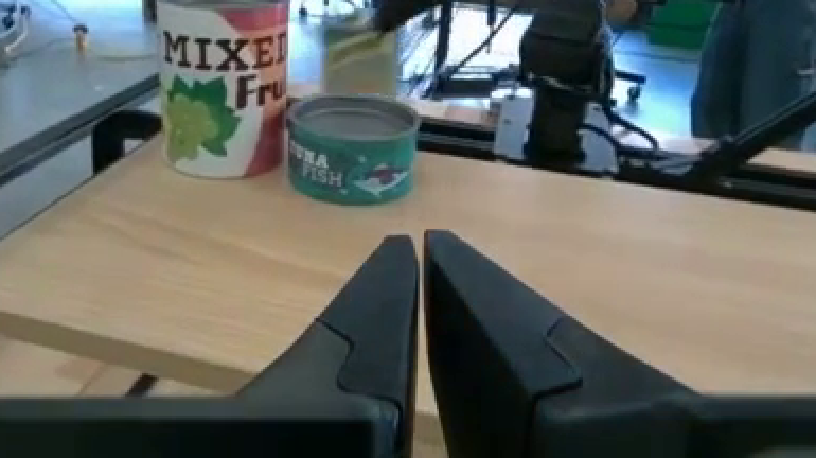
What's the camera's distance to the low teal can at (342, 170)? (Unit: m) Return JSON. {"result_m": 0.30}
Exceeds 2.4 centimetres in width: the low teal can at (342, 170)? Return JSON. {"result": true}
